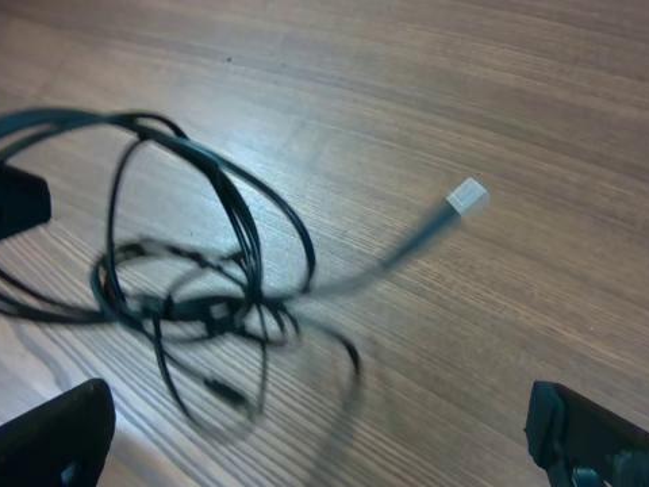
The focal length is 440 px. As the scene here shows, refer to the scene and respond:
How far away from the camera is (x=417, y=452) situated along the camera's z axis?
0.334 m

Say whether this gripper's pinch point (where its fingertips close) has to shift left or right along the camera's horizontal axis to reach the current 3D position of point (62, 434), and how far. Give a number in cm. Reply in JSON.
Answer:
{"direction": "left", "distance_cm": 4.7}

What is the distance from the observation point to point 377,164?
0.421 meters

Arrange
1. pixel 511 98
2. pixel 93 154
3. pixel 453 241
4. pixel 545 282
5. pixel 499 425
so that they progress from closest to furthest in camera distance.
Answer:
pixel 499 425, pixel 545 282, pixel 453 241, pixel 511 98, pixel 93 154

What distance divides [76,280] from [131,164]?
14.0 centimetres

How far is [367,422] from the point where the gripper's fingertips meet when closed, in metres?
0.279

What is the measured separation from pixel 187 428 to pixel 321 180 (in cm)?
25.6

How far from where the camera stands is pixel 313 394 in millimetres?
367

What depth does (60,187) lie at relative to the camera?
1.684ft

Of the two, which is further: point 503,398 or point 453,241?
point 453,241

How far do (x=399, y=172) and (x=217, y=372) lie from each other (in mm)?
248

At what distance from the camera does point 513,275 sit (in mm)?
359

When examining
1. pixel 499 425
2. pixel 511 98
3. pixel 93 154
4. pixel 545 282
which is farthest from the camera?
pixel 93 154

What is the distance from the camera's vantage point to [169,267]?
0.441 m

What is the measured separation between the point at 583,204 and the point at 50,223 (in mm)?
545

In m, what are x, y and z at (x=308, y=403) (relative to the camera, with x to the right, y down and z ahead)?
(-0.013, 0.133, 0.365)

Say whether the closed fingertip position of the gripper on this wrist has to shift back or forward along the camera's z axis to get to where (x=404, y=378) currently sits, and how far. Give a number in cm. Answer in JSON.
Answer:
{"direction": "forward", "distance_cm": 25.9}

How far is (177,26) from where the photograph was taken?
1.813ft

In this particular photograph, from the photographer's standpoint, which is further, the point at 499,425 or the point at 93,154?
the point at 93,154

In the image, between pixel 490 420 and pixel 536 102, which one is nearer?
pixel 490 420

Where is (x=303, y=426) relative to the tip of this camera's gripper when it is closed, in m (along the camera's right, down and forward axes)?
(-0.018, 0.116, 0.266)

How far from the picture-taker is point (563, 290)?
1.134 ft

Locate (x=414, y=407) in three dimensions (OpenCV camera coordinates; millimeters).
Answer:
(71, 129, 345)

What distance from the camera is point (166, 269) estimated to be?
441 mm

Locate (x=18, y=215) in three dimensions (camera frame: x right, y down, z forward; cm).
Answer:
(-11.4, -1.0, 16.3)

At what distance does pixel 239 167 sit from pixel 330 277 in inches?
6.17

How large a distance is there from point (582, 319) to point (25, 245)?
56.7 centimetres
